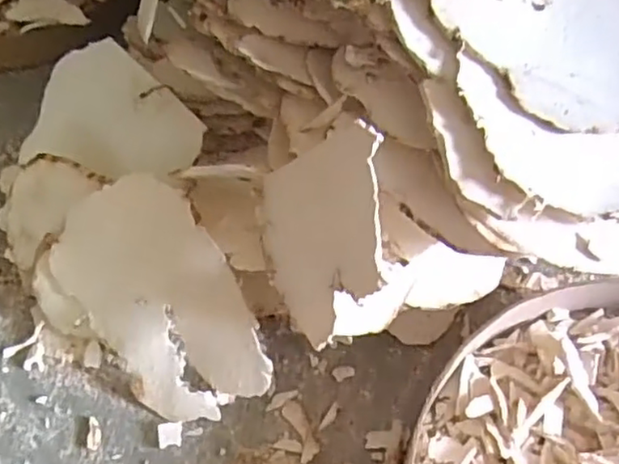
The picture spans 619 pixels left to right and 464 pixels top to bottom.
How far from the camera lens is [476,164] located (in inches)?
12.31

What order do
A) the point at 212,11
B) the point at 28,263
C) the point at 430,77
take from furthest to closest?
the point at 28,263, the point at 212,11, the point at 430,77

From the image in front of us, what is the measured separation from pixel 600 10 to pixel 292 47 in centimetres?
17.9

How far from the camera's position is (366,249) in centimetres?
33.1

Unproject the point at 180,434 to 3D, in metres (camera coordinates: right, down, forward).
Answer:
(-0.079, 0.125, 0.405)

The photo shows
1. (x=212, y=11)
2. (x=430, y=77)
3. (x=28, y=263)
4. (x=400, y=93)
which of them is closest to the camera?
(x=430, y=77)

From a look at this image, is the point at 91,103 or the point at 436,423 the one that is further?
the point at 91,103

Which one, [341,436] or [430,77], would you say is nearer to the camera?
[430,77]

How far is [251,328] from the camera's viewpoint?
39.6 centimetres

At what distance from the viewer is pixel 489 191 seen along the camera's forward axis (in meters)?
0.309

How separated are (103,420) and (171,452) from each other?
48 mm

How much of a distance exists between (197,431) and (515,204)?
0.780 ft

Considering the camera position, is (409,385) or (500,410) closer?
(500,410)

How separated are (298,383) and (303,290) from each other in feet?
0.307

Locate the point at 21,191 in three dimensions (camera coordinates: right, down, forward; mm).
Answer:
(-198, -28, 455)

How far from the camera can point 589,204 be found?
1.002 feet

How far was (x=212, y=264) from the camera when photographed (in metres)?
0.399

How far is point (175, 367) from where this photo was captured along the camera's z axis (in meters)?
0.408

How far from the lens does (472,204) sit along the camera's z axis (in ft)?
1.023

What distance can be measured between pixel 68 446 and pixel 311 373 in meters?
0.155

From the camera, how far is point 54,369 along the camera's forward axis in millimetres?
432

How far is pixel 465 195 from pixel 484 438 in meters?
0.156

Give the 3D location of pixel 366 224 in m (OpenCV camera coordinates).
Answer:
(0.029, -0.004, 0.330)
